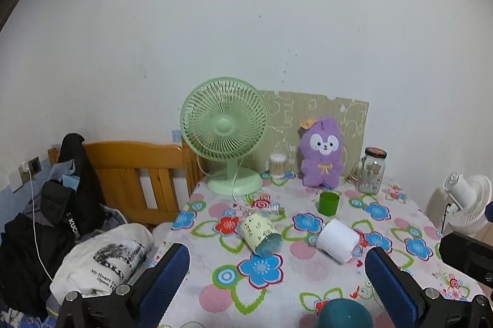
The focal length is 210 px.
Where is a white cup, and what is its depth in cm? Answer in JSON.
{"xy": [337, 244], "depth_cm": 36.9}
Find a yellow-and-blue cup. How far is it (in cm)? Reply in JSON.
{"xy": [261, 234], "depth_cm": 37.2}
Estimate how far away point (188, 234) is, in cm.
43.6
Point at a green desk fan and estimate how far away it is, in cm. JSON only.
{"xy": [227, 137], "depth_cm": 48.5}
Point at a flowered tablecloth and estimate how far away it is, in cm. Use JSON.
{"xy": [219, 302], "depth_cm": 29.6}
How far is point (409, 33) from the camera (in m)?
0.52
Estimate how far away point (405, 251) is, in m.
0.40
